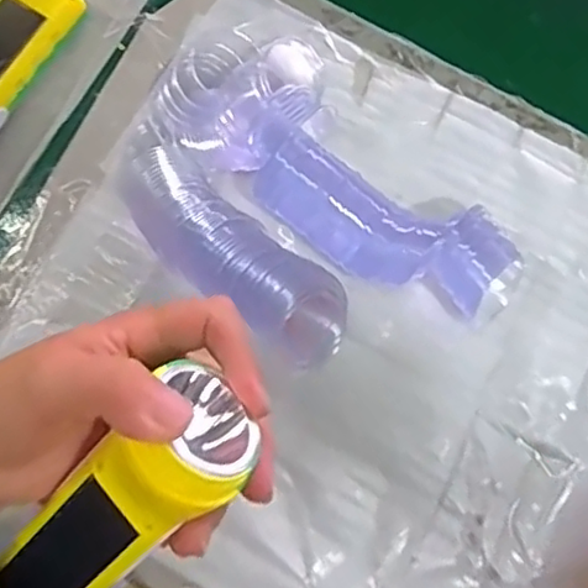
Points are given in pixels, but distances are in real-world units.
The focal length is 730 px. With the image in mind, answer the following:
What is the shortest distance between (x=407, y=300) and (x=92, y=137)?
20.4cm

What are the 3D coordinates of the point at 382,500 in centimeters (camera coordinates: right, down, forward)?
(4.6, 10.4, 41.2)

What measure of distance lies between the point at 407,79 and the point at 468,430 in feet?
0.66

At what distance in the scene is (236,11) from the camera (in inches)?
16.76

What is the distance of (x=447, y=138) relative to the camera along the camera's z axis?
42.4 centimetres

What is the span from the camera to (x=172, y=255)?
1.295ft

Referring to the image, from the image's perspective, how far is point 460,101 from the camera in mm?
426

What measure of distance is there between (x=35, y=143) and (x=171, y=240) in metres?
0.10

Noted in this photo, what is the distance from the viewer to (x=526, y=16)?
0.58 meters

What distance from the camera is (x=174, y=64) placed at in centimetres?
41.6

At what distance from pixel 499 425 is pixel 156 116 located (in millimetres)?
255

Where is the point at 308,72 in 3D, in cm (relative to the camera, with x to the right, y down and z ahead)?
(0.8, -13.1, 41.6)

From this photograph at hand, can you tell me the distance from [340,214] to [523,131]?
5.20 inches

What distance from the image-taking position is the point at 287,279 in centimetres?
38.7

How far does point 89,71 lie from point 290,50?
0.399ft

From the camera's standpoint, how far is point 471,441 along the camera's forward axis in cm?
41.3

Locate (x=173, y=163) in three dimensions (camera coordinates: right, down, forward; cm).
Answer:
(-6.7, -7.4, 40.2)

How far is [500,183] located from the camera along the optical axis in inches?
16.58
